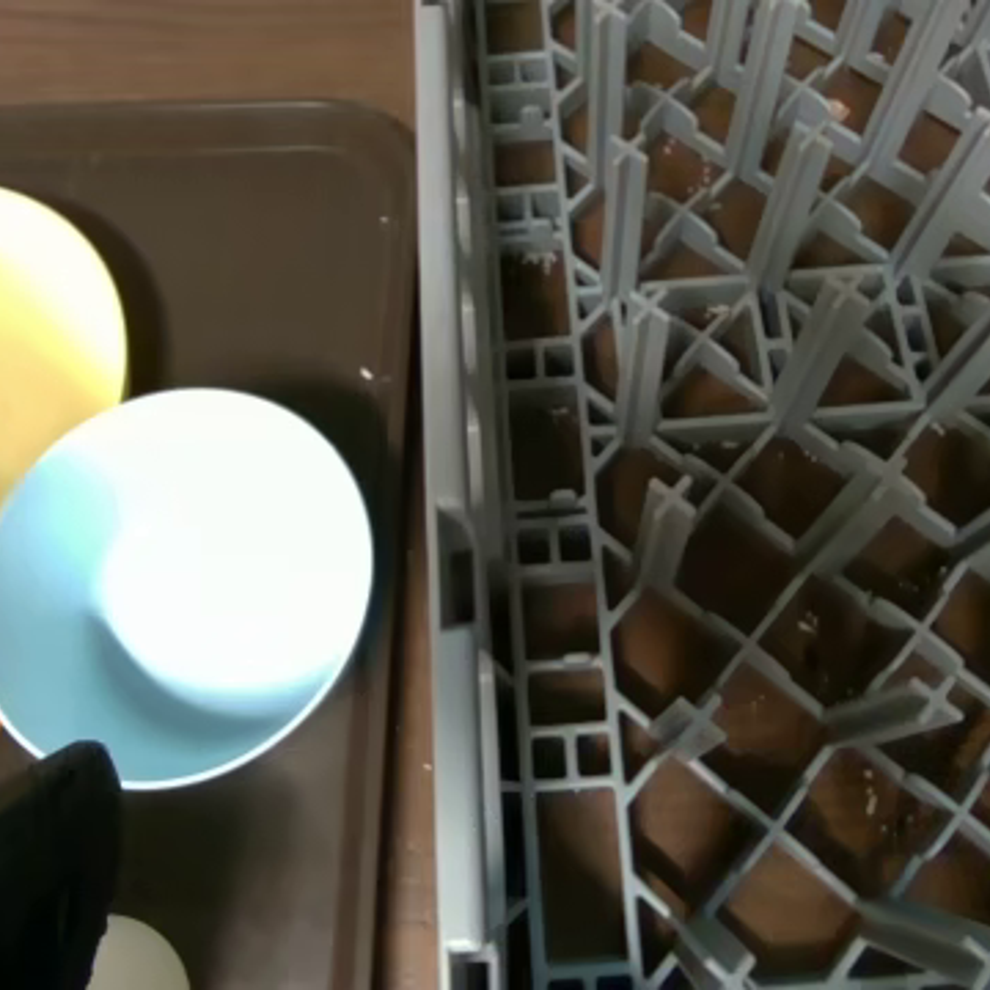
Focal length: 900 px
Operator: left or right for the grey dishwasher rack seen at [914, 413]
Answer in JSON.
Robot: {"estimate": "right"}
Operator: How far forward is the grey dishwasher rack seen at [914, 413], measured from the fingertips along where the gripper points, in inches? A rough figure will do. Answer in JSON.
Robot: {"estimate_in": 9}
